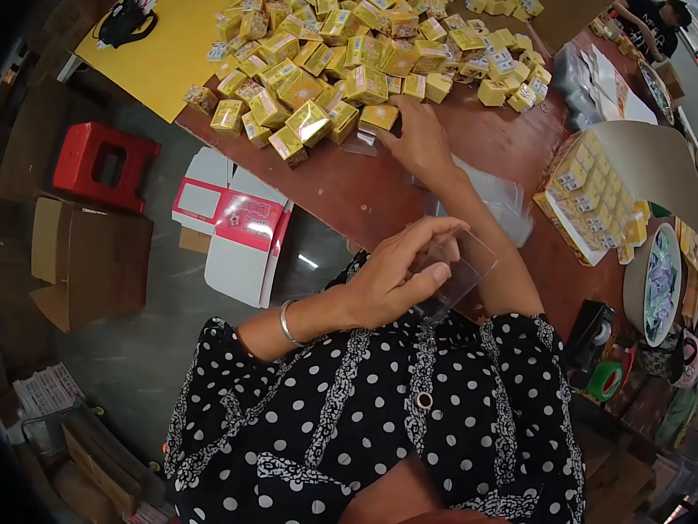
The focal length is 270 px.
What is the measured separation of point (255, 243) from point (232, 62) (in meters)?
0.555

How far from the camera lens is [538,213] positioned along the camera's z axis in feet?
1.310

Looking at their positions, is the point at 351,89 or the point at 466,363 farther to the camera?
the point at 351,89

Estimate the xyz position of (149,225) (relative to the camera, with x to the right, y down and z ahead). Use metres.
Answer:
(-0.937, -0.158, 1.000)

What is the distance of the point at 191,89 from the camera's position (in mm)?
344

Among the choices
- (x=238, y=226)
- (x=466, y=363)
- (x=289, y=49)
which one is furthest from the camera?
(x=238, y=226)

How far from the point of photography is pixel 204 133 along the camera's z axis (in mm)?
397

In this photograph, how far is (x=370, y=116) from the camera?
1.184 ft

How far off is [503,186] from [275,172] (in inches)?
14.42

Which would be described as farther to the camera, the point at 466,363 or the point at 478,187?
the point at 478,187

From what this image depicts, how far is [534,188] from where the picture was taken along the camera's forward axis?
40.0 cm

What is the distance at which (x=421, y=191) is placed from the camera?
1.356ft

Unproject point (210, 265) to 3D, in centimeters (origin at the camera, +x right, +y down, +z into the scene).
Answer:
(-48.3, 1.7, 85.0)

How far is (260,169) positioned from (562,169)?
52.0 centimetres

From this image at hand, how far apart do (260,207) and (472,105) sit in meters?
0.669

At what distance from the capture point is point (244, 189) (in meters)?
0.813

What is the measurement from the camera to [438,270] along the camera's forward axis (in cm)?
22.1

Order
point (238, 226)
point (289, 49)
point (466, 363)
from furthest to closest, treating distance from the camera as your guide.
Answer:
point (238, 226)
point (289, 49)
point (466, 363)

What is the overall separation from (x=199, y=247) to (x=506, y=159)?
93.1 centimetres

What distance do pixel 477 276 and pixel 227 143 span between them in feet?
1.443

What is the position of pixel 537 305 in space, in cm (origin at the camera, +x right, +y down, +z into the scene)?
(24.2, 5.9, 28.6)

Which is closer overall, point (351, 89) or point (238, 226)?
point (351, 89)

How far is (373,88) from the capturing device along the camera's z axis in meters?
0.313
